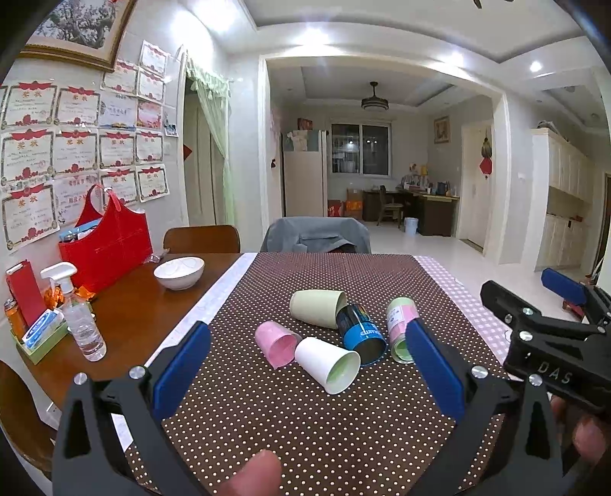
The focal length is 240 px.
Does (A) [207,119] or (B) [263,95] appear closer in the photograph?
(A) [207,119]

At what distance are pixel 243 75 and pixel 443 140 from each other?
3.778 meters

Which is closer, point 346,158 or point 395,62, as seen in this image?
point 395,62

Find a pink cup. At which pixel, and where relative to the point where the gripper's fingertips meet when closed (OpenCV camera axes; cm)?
[276,342], offset (-5.0, 10.7, 23.1)

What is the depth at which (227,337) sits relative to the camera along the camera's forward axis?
44.0cm

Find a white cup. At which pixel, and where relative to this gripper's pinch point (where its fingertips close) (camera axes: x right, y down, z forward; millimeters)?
(328, 364), offset (30, 114, 165)

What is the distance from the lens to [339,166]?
4.839m

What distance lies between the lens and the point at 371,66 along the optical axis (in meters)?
2.020

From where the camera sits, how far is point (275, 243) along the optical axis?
1123mm

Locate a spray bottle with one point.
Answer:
(78, 317)

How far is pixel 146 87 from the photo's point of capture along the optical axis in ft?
2.760

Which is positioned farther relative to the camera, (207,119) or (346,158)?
(346,158)

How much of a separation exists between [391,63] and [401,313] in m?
2.791

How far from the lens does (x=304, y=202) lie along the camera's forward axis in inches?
156.34

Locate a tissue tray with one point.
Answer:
(38,340)

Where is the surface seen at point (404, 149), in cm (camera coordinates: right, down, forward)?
(214.4, -234.2, 450.0)

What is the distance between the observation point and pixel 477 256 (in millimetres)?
2744

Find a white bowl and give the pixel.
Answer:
(178,272)

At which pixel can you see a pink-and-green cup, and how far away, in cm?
(399,328), 36.7 cm

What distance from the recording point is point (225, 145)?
2.121 m

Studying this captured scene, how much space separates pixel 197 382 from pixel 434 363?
1.226ft

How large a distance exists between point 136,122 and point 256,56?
1841 mm

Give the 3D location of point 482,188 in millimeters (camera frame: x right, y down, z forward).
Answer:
(2851, -1097, 2946)
